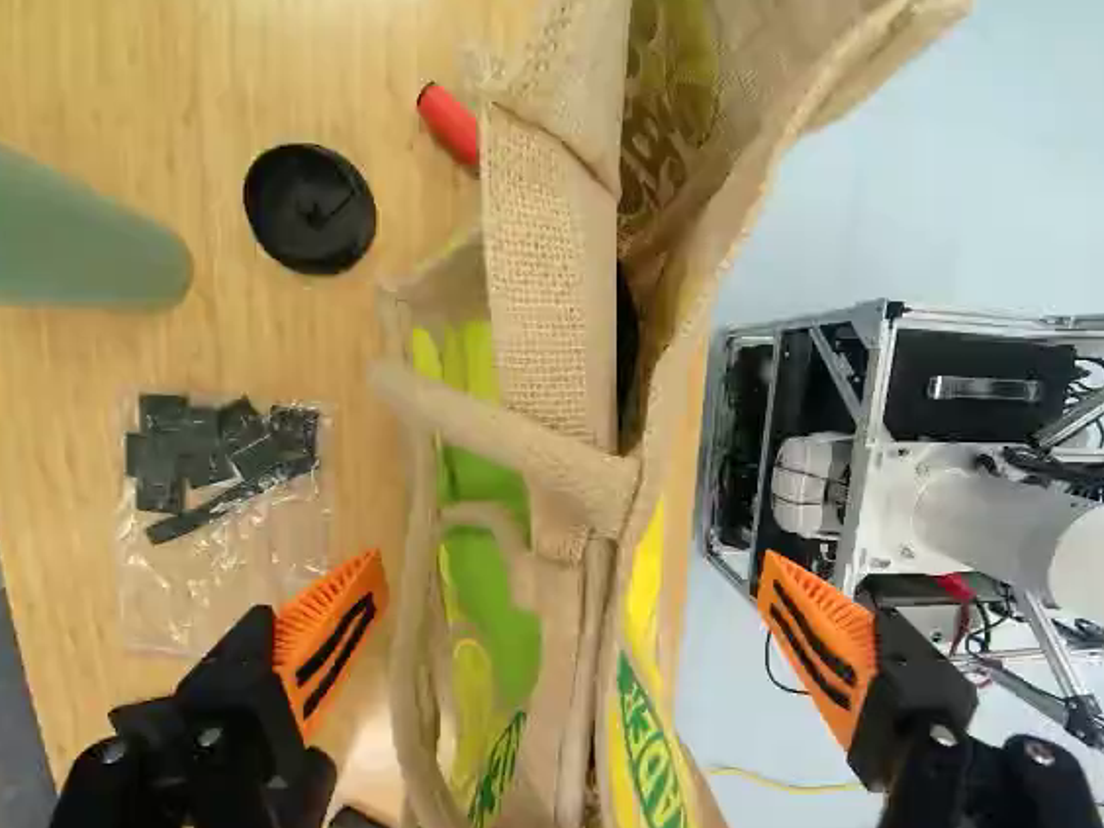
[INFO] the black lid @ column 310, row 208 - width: 9.0 cm
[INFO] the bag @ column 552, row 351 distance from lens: 11.7 cm
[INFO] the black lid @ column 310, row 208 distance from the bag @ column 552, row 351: 33.4 cm
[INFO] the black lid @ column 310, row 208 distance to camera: 34.3 cm
